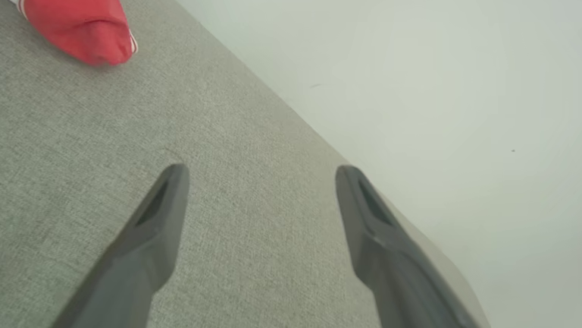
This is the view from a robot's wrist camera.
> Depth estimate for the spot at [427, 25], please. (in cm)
62.5
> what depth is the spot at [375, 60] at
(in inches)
25.9
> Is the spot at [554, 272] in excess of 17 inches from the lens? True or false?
true
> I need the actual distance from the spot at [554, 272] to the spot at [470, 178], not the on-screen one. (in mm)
435
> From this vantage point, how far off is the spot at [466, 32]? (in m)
0.635
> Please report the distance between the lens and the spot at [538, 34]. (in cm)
64.1
